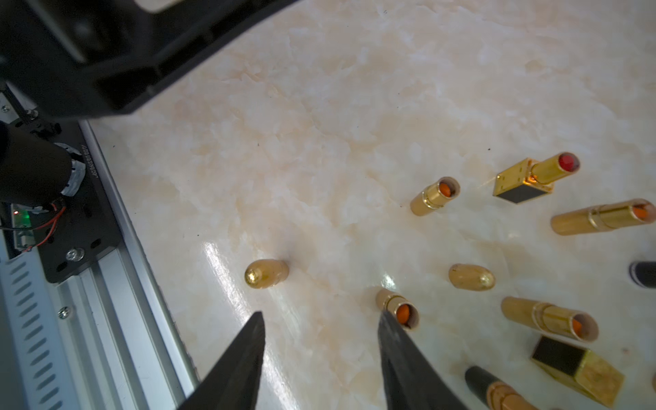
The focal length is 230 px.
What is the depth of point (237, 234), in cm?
22.6
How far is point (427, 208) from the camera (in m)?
0.194
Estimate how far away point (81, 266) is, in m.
0.219
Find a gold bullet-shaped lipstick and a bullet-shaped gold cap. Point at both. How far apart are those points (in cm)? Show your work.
Gold bullet-shaped lipstick: pixel (440, 192), depth ≈ 16.6 cm
Bullet-shaped gold cap: pixel (468, 276), depth ≈ 18.0 cm
Offset across the image ≈ 6.8 cm
Depth offset = 18.0 − 16.6 = 1.4 cm
Total distance = √(offset across the image² + depth offset²) = √(6.8² + 1.4²) = 6.9 cm
